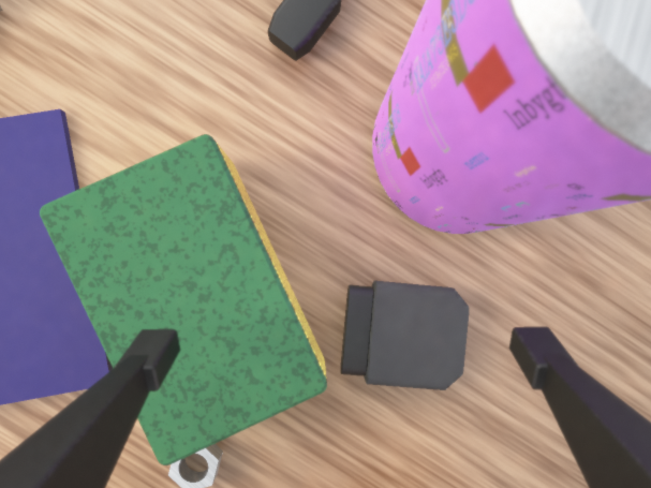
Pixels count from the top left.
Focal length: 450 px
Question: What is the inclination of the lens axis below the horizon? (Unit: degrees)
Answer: 87°

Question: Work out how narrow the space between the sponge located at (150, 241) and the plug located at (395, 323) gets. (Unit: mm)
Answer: 6 mm

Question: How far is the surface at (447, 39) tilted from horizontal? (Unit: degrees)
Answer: 90°

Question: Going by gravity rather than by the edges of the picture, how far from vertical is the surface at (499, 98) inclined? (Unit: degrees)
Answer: 0°

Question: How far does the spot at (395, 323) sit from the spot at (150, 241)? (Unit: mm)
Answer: 86 mm

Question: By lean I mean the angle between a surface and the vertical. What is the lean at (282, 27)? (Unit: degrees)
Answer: 78°

